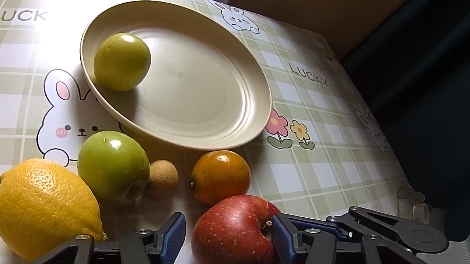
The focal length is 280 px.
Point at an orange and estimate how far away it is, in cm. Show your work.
Location: (220, 177)
Edge pixels: (191, 186), (248, 165)
Apparent size = sqrt((248 - 191)^2 + (186 - 165)^2) = 61 px
Actual size: about 4.4 cm
Depth = focal length * actual size / apparent size = 280 * 4.4 / 61 = 20.2 cm
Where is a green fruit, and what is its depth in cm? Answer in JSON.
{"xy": [112, 165], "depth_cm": 14.6}
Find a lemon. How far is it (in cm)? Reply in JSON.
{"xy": [45, 207], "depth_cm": 10.5}
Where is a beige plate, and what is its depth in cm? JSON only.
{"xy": [255, 79], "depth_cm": 30.0}
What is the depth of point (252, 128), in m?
0.26
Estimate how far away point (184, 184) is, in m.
0.21
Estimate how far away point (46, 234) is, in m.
0.10
